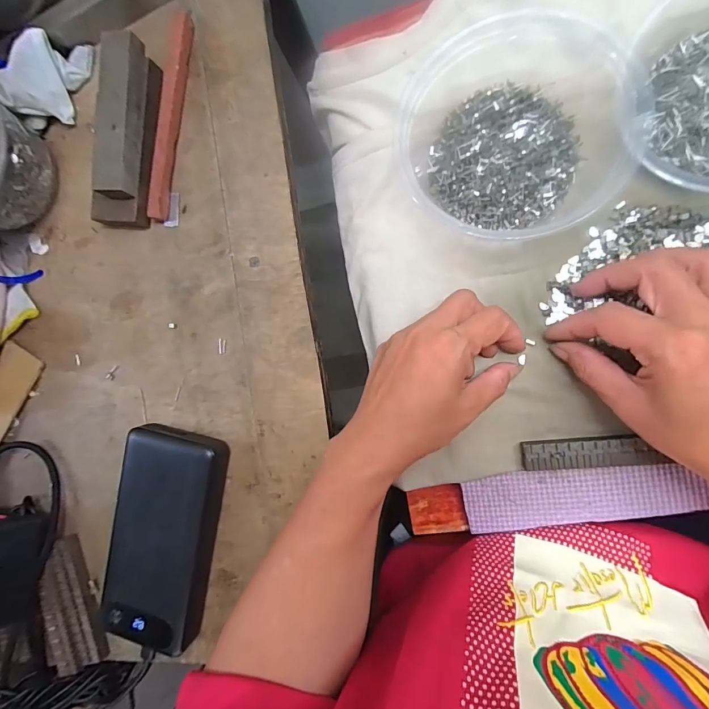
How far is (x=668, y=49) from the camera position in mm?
247

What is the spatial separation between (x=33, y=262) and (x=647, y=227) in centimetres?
46.1

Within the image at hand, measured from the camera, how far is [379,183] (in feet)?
0.979

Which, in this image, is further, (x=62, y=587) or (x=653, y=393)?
(x=62, y=587)

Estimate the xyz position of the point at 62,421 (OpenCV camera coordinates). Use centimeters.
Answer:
(-24.8, 5.7, 34.1)

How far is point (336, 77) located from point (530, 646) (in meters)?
0.392

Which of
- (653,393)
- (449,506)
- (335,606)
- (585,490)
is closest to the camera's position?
(653,393)

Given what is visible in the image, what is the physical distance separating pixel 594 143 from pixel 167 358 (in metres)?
0.338

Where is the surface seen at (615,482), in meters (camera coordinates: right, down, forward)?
(0.175, 0.086, 0.268)

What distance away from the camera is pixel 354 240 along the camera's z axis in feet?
1.028

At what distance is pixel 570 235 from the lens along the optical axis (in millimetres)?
270

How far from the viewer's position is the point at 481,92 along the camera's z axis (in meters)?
0.271

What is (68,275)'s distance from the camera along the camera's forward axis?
12.91 inches

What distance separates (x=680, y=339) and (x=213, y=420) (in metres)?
0.289

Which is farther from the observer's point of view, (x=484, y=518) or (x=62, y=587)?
(x=62, y=587)

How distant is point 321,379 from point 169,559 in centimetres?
17.1

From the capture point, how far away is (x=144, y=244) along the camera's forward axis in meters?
0.312

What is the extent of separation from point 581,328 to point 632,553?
160 millimetres

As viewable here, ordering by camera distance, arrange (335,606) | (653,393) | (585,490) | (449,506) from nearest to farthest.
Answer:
(653,393), (335,606), (585,490), (449,506)

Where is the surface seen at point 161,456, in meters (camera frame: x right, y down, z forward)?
(-0.139, 0.073, 0.287)

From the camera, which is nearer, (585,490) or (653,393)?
(653,393)

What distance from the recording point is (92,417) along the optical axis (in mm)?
330

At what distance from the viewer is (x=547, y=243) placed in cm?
27.3
